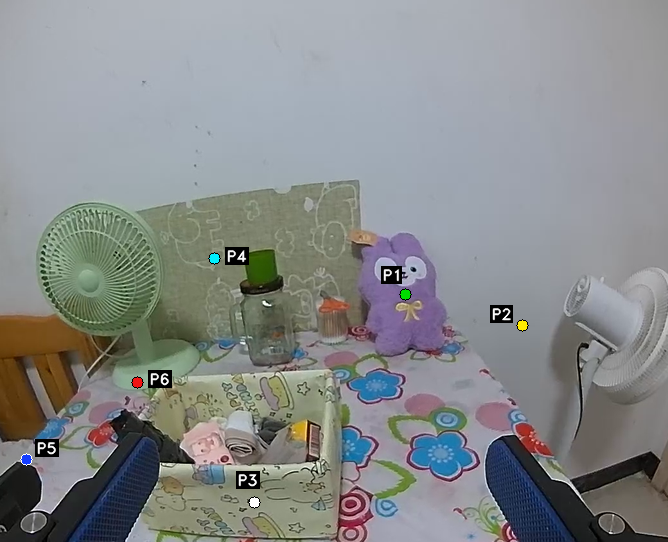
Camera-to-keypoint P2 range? roughly 812mm
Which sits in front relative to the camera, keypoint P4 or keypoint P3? keypoint P3
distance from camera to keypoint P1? roughly 649mm
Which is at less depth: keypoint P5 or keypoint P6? keypoint P5
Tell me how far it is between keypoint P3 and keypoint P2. roughly 728mm
